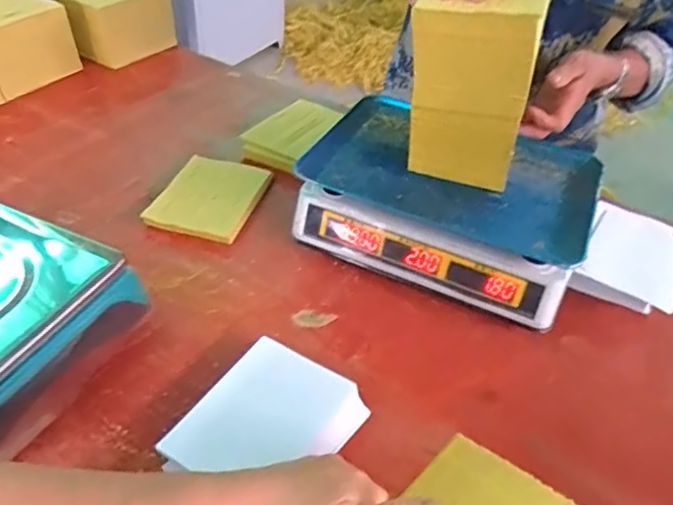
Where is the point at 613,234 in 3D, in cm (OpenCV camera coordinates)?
(35.0, -2.3, 71.4)

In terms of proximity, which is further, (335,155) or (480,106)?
(335,155)

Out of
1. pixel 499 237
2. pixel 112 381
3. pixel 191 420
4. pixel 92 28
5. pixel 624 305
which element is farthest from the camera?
pixel 92 28

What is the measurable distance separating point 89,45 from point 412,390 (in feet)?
2.91

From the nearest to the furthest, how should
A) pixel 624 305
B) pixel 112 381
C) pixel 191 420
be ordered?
pixel 191 420 < pixel 112 381 < pixel 624 305

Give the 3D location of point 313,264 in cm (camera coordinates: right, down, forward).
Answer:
(-2.8, 1.4, 69.4)

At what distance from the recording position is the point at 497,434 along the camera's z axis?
550 millimetres

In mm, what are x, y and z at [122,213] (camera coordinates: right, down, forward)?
(-282, -52, 743)

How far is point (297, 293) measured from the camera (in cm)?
65.2

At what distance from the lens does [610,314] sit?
0.65 m

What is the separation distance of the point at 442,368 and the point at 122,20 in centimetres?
87.9

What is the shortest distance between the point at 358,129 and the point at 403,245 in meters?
0.19

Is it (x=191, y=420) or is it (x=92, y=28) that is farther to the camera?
(x=92, y=28)

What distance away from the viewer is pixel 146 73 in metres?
1.05

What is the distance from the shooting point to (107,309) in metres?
0.53

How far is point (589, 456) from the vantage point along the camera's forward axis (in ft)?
1.75

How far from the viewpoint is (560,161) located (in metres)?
0.72

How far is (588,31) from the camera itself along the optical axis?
2.726 ft

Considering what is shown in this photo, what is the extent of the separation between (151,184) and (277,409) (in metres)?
0.42

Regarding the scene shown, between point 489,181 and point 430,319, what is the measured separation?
0.582 feet

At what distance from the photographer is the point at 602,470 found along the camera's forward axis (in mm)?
521

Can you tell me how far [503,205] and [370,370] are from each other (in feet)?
0.80

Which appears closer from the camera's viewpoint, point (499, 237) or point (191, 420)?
point (191, 420)
